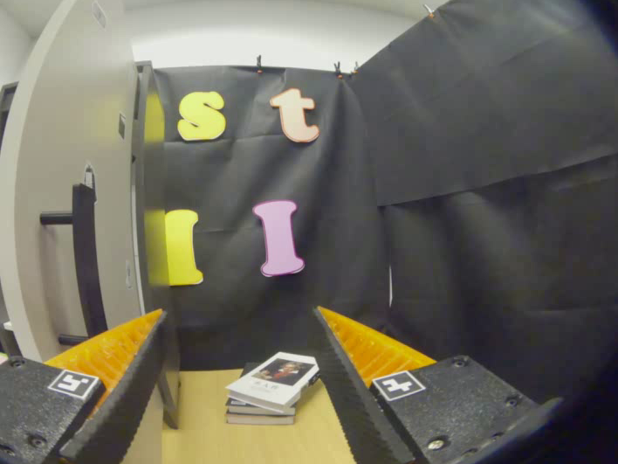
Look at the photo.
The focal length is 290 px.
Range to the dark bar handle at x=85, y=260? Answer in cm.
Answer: 12.2 centimeters
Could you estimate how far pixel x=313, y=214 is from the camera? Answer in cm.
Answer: 101.6 centimeters
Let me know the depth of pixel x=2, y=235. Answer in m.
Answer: 0.078 meters
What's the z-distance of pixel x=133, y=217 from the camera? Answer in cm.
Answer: 42.1 centimeters
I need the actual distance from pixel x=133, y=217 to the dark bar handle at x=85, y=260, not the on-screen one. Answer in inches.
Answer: 13.9 inches
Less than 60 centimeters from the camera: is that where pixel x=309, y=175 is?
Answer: no
